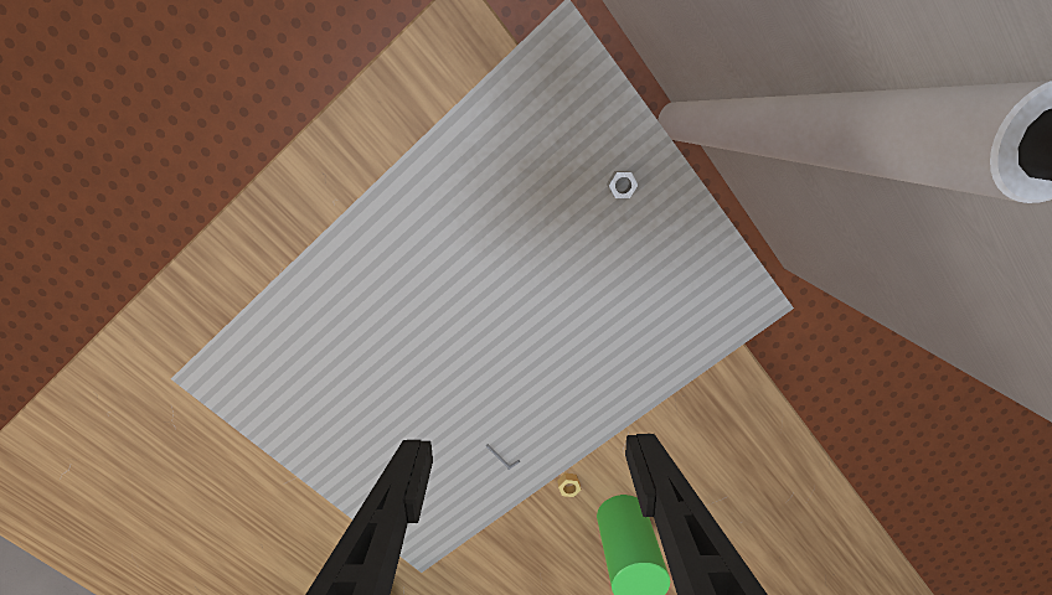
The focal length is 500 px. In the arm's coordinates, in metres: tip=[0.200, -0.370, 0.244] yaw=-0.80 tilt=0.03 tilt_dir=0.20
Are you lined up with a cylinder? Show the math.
Cylinder: pixel (630, 548)
Where the gripper would land: (516, 203)
Offset right in the picture ≈ 0.090 m
Offset up in the picture ≈ -0.289 m
Picture right, in the arm's axes = (cos(yaw), sin(yaw)) = (cos(-0.80), sin(-0.80)) = (0.697, -0.717)
Picture up, in the arm's axes = (-sin(yaw), cos(yaw)) = (0.717, 0.697)
Move = offset right · picture right + offset up · picture up = 0.090 · (0.697, -0.717) + (-0.289) · (0.717, 0.697) = (-0.144, -0.266) m
New position = tip + move = (0.200, -0.370) + (-0.144, -0.266) = (0.056, -0.636) m
Distance to move = √((-0.144)² + (-0.266)²) = 0.302 m
Lined up (within 0.02 m)? 0.302 ≥ 0.02, so no
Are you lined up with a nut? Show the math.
Nut: pixel (628, 190)
Where the gripper would land: (516, 203)
Offset right in the picture ≈ 0.086 m
Offset up in the picture ≈ 0.010 m
Picture right, in the arm's axes = (cos(yaw), sin(yaw)) = (cos(-0.80), sin(-0.80)) = (0.697, -0.717)
Picture up, in the arm's axes = (-sin(yaw), cos(yaw)) = (0.717, 0.697)
Move = offset right · picture right + offset up · picture up = 0.086 · (0.697, -0.717) + 0.010 · (0.717, 0.697) = (0.067, -0.055) m
New position = tip + move = (0.200, -0.370) + (0.067, -0.055) = (0.267, -0.425) m
Distance to move = √(0.067² + (-0.055)²) = 0.087 m
Lined up (within 0.02 m)? 0.087 ≥ 0.02, so no
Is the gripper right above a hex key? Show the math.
Hex key: pixel (501, 459)
Where the gripper would land: (516, 203)
Offset right in the picture ≈ -0.021 m
Offset up in the picture ≈ -0.239 m
Picture right, in the arm's axes = (cos(yaw), sin(yaw)) = (cos(-0.80), sin(-0.80)) = (0.697, -0.717)
Picture up, in the arm's axes = (-sin(yaw), cos(yaw)) = (0.717, 0.697)
Move = offset right · picture right + offset up · picture up = -0.021 · (0.697, -0.717) + (-0.239) · (0.717, 0.697) = (-0.186, -0.152) m
New position = tip + move = (0.200, -0.370) + (-0.186, -0.152) = (0.014, -0.522) m
Distance to move = √((-0.186)² + (-0.152)²) = 0.240 m
Lined up (within 0.02 m)? 0.240 ≥ 0.02, so no
